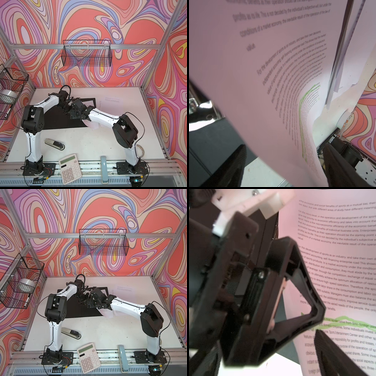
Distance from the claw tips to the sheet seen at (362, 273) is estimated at 16 cm.
